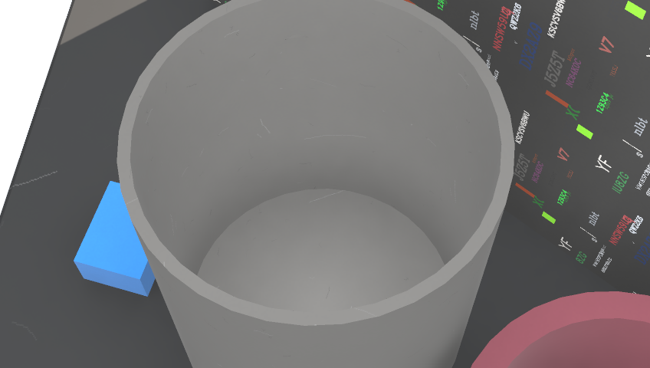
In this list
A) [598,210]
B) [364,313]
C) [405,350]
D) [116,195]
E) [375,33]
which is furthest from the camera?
[116,195]

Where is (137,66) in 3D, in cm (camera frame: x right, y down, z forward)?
(-7.0, -4.4, 36.7)

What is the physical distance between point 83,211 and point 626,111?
0.602 ft

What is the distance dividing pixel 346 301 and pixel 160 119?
3.93 inches

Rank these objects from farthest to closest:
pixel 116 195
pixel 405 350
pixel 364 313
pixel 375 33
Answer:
pixel 116 195 > pixel 375 33 > pixel 405 350 > pixel 364 313

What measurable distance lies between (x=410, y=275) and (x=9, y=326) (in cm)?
13.1

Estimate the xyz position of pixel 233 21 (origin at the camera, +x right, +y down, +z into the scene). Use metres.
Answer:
(-0.023, -0.041, 0.247)

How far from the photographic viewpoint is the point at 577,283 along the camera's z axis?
323mm

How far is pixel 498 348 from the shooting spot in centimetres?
26.3

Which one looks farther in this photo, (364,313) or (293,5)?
(293,5)

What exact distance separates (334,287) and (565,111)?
0.095m

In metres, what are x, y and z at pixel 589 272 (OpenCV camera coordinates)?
(0.087, 0.029, 0.325)

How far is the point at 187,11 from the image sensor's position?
379mm

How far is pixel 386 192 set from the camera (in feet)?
1.070

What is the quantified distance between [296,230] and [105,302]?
67 millimetres

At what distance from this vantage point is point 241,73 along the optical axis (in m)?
0.267

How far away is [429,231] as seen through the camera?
0.322 meters

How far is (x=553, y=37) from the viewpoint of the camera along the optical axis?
0.253m

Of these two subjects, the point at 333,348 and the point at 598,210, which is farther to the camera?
the point at 598,210

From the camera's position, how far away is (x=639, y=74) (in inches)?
9.44

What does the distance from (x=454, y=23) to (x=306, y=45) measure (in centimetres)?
4.4

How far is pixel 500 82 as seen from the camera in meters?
0.283

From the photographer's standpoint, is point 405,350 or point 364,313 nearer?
point 364,313
